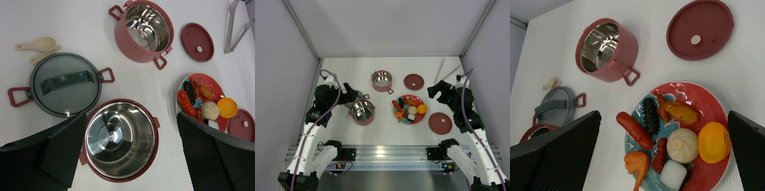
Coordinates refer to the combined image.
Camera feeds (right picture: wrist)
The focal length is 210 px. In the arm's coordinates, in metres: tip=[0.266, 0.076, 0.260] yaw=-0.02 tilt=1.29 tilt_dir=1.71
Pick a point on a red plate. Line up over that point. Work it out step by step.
Red plate: pixel (708, 102)
Going straight down, the gripper lands at: (727, 142)
Error right in the picture ≈ -0.032 m
Error up in the picture ≈ 0.072 m
Picture right, in the arm's axes = (cos(yaw), sin(yaw)) = (cos(-0.02), sin(-0.02)) = (1.000, -0.020)
Picture up, in the arm's axes = (-sin(yaw), cos(yaw)) = (0.020, 1.000)
Move = error right × picture right + error up × picture up = -0.032 × (1.000, -0.020) + 0.072 × (0.020, 1.000) = (-0.031, 0.073) m
Goal = tip + move = (0.266, 0.076) + (-0.031, 0.073) = (0.235, 0.149) m
Length of the move = √((-0.031)² + 0.073²) = 0.079 m
Lined up before moving (within 0.02 m)? 0.079 ≥ 0.02, so no
